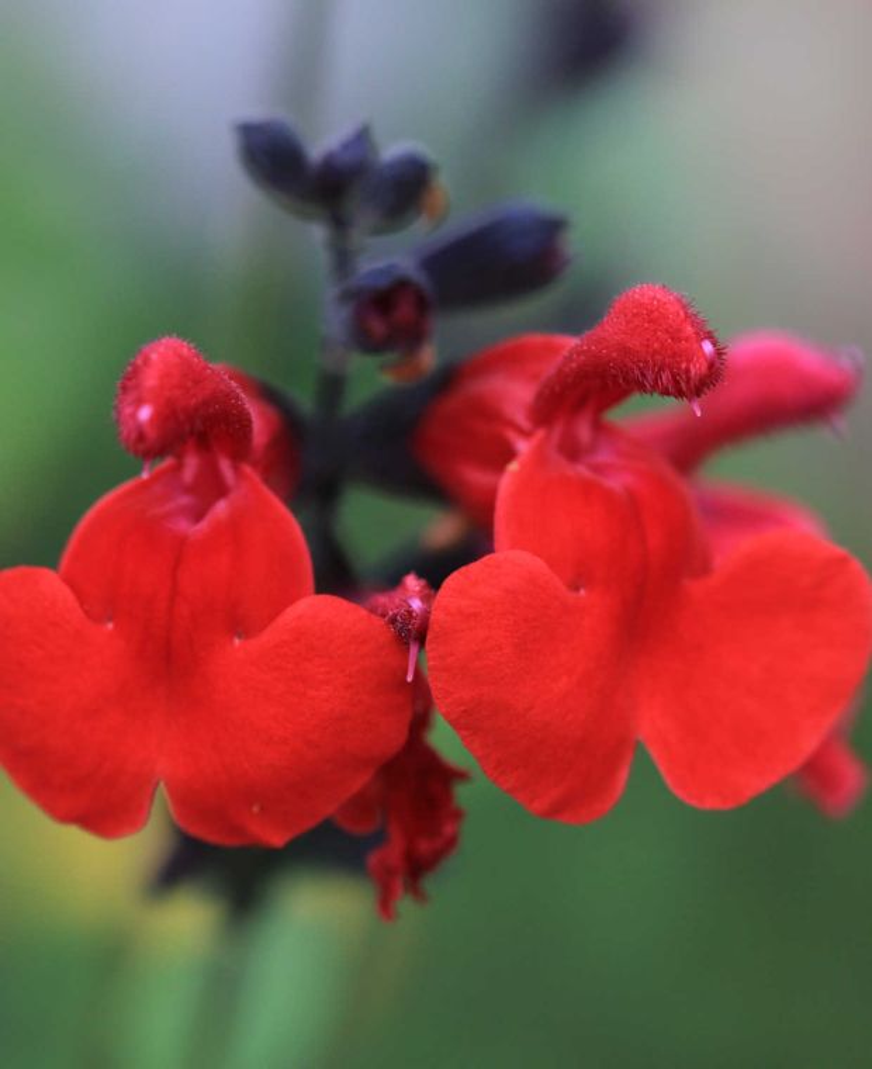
the dark stem located at x=329, y=419 / the red salvia flower located at x=743, y=512 distance - 0.9 inches.
the dark purple bud located at x=495, y=256 distance from viewpoint - 3.8 inches.
lens-to-small red floret located at x=407, y=812 distance - 3.4 inches.
